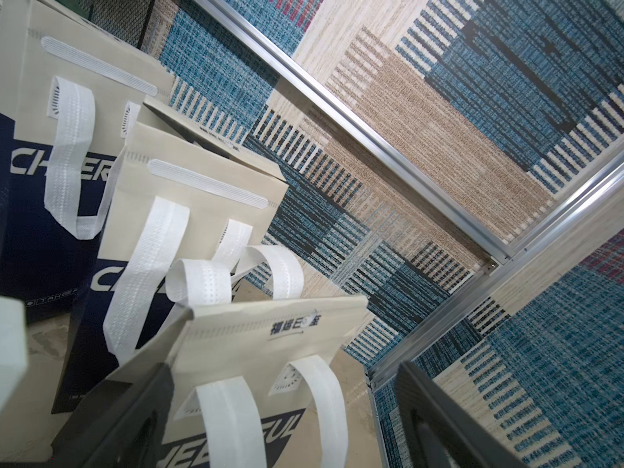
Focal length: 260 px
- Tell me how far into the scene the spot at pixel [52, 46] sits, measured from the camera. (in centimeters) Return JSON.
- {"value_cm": 16.9}
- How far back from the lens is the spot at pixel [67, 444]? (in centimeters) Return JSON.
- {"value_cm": 5.5}
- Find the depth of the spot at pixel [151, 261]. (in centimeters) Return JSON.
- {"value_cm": 17.0}
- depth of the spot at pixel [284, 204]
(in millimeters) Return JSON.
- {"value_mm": 574}
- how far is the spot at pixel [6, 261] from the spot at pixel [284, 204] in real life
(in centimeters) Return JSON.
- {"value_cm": 43.4}
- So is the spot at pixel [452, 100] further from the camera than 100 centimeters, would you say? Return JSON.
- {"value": false}
